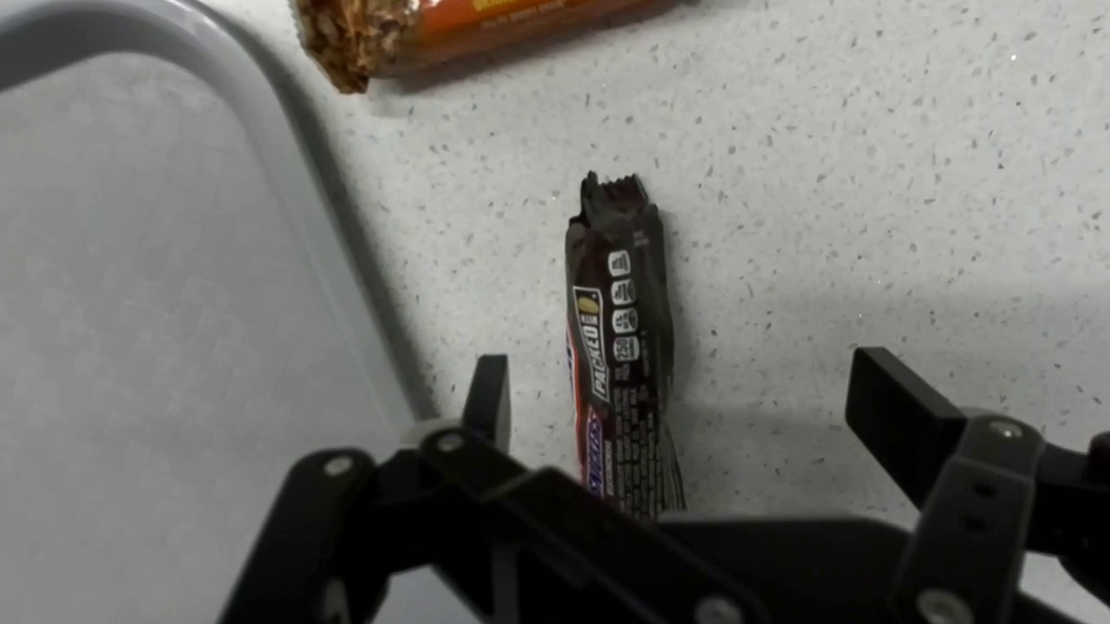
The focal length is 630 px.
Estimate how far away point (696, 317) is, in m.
0.218
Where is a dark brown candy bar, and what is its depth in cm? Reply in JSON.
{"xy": [618, 306], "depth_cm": 18.4}
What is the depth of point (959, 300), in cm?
21.7
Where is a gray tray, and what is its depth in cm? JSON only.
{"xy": [198, 365], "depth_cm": 21.7}
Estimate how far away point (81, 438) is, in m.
0.223
